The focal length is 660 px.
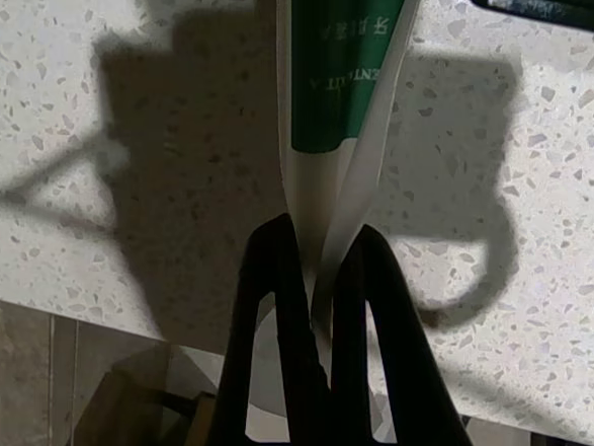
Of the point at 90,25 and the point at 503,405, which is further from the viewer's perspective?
the point at 503,405

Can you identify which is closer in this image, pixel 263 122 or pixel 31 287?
pixel 263 122

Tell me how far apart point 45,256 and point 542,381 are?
17.6 cm

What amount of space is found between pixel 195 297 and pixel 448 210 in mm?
89

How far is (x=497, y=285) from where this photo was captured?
209 mm

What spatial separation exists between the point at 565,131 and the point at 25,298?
0.612 ft

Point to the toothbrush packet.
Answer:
[341, 51]

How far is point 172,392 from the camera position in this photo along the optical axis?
1.443 meters

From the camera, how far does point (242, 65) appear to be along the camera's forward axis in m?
0.187

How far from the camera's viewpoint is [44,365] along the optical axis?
1.957ft

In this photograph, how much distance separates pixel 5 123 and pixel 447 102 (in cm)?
13.3

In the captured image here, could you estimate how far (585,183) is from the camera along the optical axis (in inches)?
7.55

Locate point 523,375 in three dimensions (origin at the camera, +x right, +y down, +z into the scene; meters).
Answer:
(0.076, 0.052, 0.224)

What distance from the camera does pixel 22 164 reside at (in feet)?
0.686

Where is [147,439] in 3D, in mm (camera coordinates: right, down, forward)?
(-313, 449, 1325)

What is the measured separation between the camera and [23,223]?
0.219 meters

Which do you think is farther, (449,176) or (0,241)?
(0,241)

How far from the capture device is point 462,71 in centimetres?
18.2
